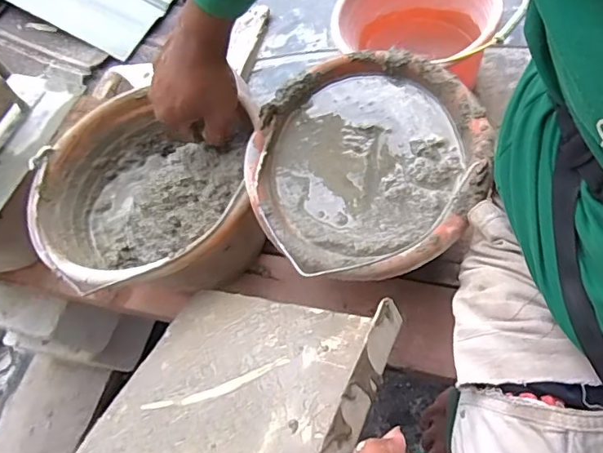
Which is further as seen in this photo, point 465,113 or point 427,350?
point 427,350

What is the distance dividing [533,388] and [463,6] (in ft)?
2.550

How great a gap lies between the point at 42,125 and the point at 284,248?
361 mm

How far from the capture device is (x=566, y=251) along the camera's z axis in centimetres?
30.1

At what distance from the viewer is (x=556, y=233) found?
0.308 metres

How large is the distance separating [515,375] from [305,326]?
7.22 inches

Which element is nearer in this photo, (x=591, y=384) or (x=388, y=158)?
(x=591, y=384)

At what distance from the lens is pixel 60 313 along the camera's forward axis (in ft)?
2.548

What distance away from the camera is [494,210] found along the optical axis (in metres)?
0.415

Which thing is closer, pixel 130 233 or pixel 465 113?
pixel 465 113

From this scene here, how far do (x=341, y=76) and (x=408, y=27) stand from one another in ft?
1.535

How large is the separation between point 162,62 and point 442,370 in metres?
0.432

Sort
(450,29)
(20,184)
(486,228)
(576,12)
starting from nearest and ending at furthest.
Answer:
(576,12) < (486,228) < (20,184) < (450,29)

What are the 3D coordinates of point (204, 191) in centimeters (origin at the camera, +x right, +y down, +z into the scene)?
(-9.6, -4.0, 55.0)

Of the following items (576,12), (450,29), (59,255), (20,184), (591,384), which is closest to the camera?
(576,12)

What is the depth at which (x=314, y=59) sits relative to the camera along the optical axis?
1.125 meters

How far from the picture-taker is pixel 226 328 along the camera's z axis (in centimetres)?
49.7

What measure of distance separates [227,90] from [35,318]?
1.591ft

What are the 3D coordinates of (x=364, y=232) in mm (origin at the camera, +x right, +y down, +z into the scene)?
(64, 4, 488)

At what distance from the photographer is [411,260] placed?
442mm

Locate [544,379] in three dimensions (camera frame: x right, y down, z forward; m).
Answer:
(0.168, 0.104, 0.341)

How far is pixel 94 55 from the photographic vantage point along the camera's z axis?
178.3cm

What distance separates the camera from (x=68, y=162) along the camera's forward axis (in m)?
0.620
